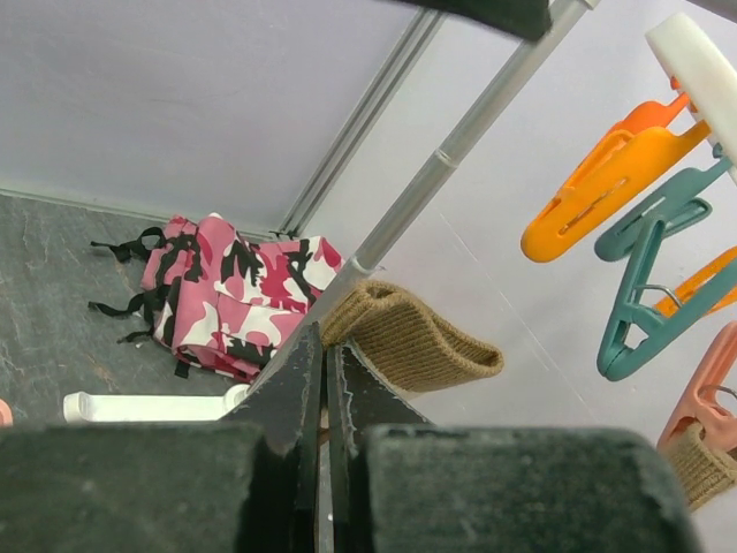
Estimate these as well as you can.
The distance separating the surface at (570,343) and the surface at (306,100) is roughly 52 cm.
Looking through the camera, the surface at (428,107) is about 75 cm away.
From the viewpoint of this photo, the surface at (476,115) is 36 cm away.
